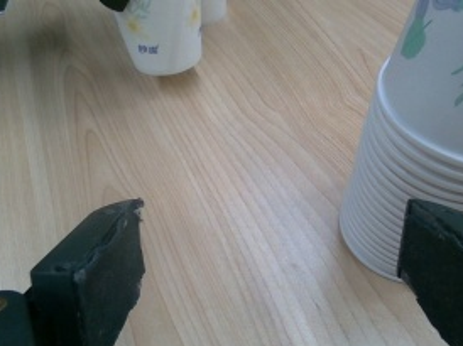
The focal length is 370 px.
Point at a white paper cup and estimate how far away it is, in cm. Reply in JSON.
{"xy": [157, 22], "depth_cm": 23.4}
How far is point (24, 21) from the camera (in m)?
0.366
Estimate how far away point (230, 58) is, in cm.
30.8
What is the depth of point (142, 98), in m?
0.287
